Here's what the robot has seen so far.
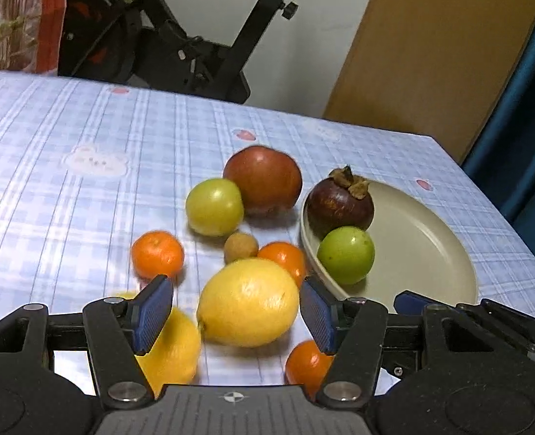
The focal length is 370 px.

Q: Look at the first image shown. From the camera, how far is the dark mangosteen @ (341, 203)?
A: Close to 312 millimetres.
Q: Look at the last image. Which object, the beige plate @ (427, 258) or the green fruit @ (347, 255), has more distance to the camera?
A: The beige plate is further.
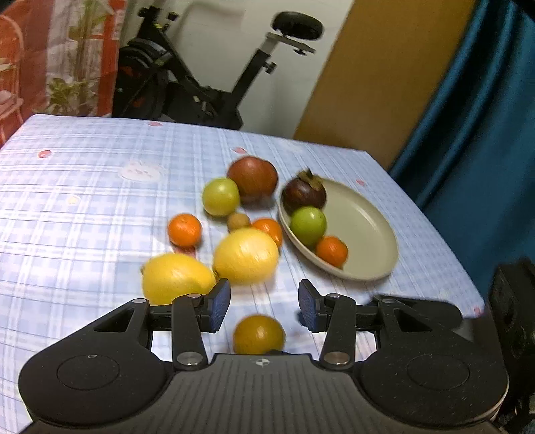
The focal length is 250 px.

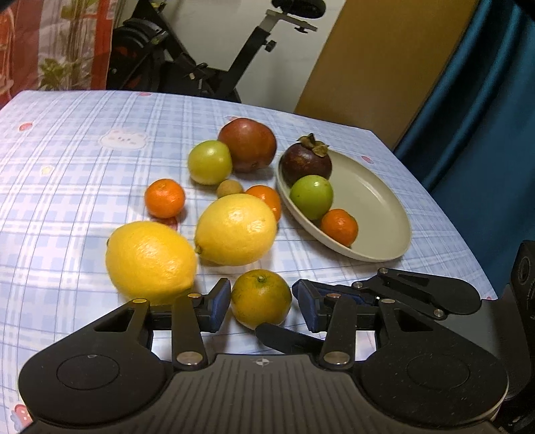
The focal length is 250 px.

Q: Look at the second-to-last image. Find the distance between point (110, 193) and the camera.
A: I'd say 277 millimetres.
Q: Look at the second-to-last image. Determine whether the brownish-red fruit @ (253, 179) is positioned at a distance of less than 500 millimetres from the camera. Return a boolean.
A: true
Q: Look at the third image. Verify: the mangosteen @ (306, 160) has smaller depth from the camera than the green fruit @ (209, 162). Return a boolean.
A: false
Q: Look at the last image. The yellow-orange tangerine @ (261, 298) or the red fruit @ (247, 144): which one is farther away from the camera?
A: The red fruit is further away.
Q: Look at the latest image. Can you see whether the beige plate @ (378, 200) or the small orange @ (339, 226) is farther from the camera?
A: The beige plate sits farther back.
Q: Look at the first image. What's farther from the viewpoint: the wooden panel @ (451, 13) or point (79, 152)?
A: Looks like the wooden panel @ (451, 13).
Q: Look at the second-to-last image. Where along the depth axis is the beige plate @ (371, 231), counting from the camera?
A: I'd say 386 millimetres.
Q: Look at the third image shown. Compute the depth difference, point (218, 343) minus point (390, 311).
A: Around 77 millimetres deeper.
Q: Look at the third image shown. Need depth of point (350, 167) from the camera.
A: Around 371 millimetres.
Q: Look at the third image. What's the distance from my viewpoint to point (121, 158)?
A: I'd say 250 millimetres.
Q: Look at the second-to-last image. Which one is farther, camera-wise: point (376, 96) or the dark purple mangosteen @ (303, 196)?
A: Looks like point (376, 96).
